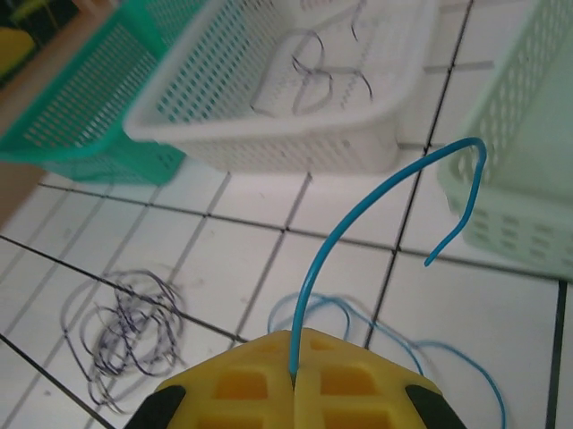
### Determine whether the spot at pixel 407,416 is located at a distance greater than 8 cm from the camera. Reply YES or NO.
NO.

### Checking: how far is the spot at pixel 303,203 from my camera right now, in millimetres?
Maybe 323 mm.

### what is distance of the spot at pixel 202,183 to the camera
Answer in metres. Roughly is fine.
Close to 0.40 m.

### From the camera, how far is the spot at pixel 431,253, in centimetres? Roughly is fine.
The spot at pixel 431,253 sits about 24 cm away.

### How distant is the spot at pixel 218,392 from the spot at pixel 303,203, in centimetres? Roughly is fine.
~26 cm

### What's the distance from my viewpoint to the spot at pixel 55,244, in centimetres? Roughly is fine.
About 47 cm from the camera.

